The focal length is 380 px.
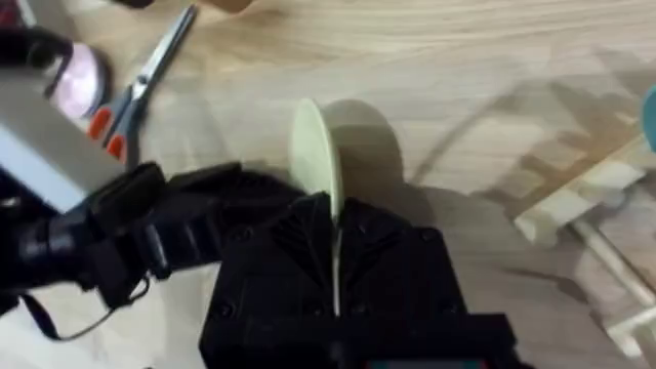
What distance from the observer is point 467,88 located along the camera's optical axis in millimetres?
228

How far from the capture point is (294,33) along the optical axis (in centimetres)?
28.7

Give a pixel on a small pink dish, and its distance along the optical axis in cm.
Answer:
(75, 82), 41.5 cm

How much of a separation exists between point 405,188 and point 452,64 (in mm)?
83

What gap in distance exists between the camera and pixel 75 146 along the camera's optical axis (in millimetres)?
236

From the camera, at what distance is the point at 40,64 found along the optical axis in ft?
0.865

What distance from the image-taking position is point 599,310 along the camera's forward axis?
20.0 cm

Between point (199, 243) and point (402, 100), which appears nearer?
point (199, 243)

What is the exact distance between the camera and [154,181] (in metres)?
0.251

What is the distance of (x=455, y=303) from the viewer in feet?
0.382

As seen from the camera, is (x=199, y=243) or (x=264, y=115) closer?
(x=199, y=243)

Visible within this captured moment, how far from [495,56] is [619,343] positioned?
165 millimetres

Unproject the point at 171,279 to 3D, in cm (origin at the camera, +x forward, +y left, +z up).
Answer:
(36.7, 15.8, -9.8)

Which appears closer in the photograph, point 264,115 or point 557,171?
point 557,171

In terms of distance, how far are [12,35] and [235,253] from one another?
9.19 inches

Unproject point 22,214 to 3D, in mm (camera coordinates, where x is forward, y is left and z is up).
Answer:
(227, 189, -22)

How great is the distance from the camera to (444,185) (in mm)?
237

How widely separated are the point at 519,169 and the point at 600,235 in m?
0.052
